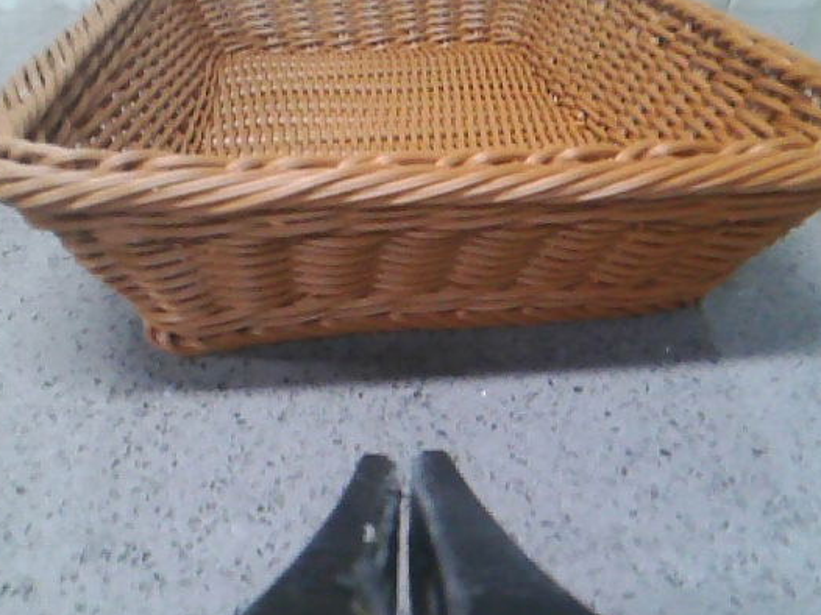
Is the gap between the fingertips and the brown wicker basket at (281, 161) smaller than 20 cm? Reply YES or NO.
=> YES
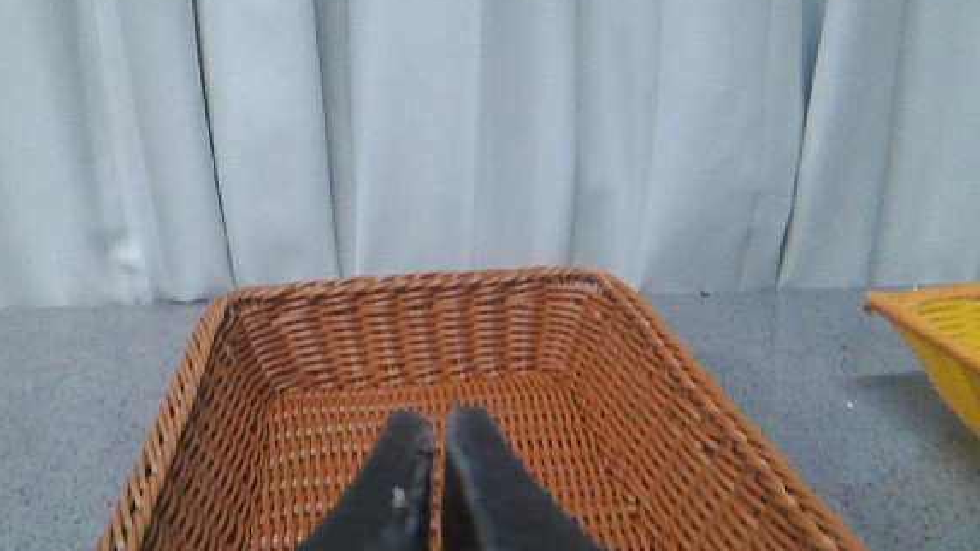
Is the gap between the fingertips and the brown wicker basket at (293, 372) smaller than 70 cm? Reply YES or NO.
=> YES
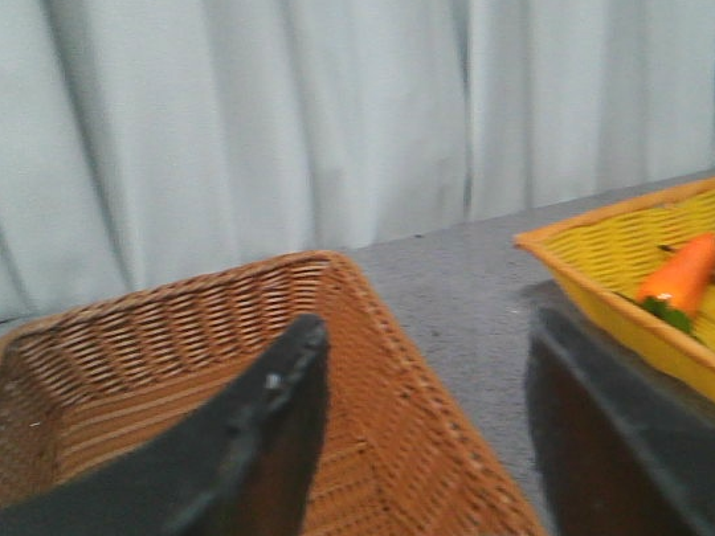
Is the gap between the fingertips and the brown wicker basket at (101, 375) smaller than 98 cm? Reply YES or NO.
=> YES
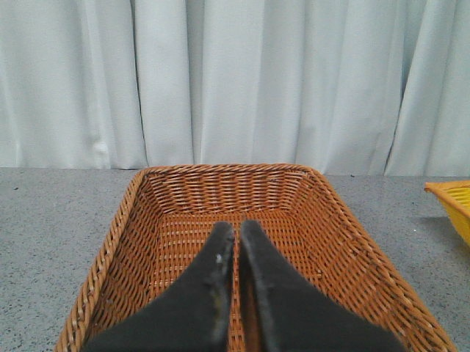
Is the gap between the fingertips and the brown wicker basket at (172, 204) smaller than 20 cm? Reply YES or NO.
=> NO
